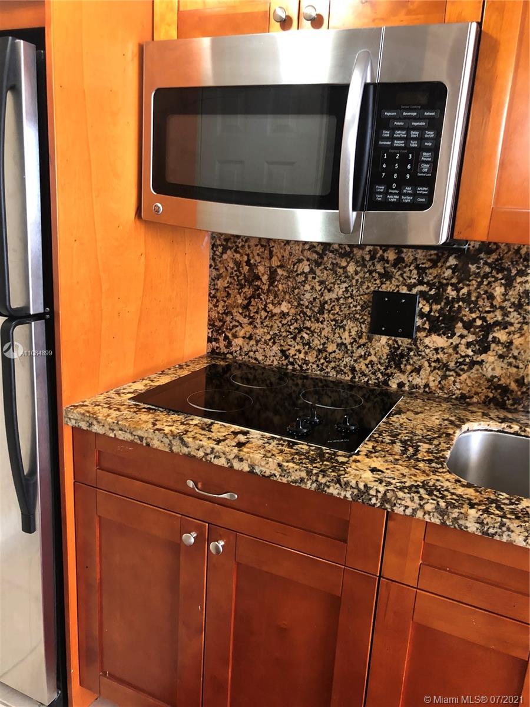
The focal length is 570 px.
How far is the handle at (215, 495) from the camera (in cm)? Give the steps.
Endpoints: (185, 483), (237, 499)
Physical span: about 11.6 cm
Span in the image = sqrt((237 - 185)^2 + (499 - 483)^2) = 54 px
Depth = focal length * physical span / span in the image = 570 * 11.6 / 54 = 122.4 cm
